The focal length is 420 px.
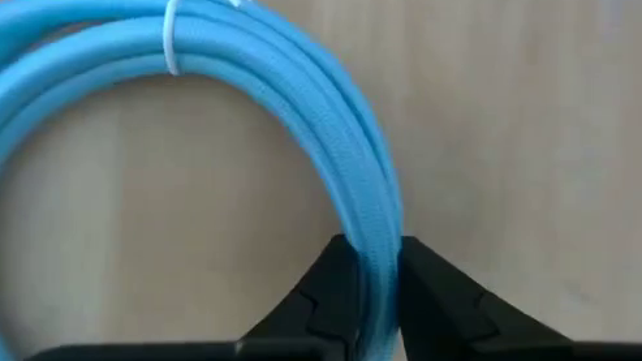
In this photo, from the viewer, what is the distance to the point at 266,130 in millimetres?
104

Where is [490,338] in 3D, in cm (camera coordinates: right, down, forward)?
(2.4, 2.2, 5.9)

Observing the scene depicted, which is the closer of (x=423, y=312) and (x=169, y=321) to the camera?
(x=423, y=312)

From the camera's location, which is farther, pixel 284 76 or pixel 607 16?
pixel 607 16

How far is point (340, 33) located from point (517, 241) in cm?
7.5

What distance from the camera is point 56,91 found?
0.094 metres

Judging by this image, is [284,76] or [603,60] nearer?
[284,76]

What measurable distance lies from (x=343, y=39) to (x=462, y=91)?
0.034 metres

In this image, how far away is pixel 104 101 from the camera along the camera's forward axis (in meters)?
0.100

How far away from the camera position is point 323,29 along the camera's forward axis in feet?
0.341

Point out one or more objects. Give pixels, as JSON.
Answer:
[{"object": "light-blue coiled cable", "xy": [266, 63]}]

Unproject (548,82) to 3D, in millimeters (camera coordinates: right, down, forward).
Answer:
(62, -27, 112)

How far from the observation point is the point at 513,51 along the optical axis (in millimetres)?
109

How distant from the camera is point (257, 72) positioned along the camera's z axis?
9.1cm

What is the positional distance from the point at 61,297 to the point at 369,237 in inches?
3.08

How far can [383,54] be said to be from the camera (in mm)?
106

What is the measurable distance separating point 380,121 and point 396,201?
0.022 metres

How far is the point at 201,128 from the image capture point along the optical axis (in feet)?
0.338
